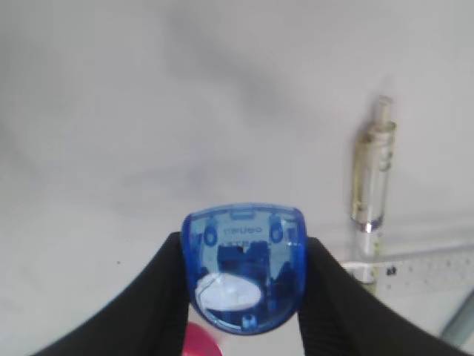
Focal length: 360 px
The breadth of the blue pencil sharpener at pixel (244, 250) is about 3.3 centimeters.
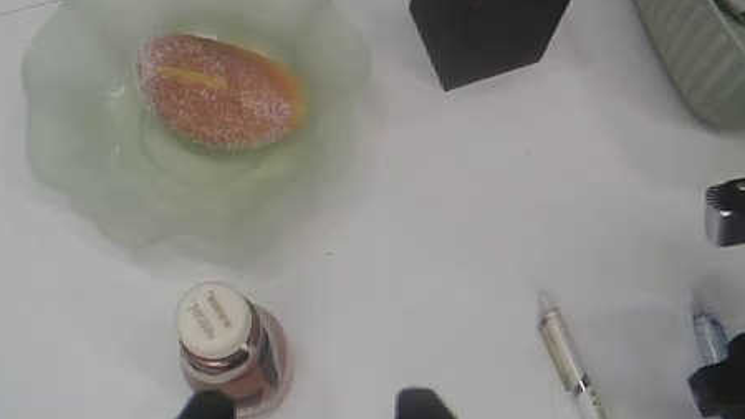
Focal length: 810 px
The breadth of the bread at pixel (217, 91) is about 6.4 centimeters.
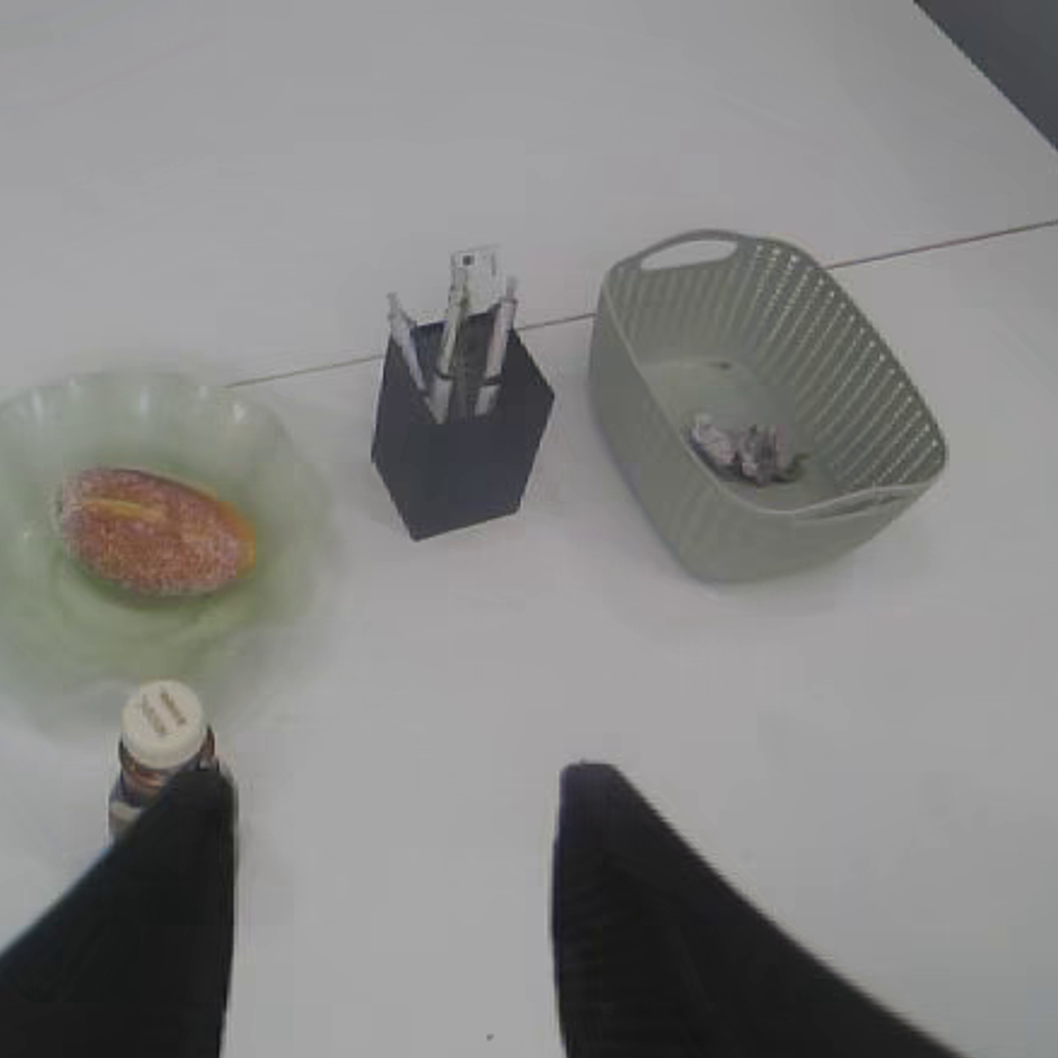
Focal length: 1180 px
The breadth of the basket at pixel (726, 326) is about 17.2 centimeters.
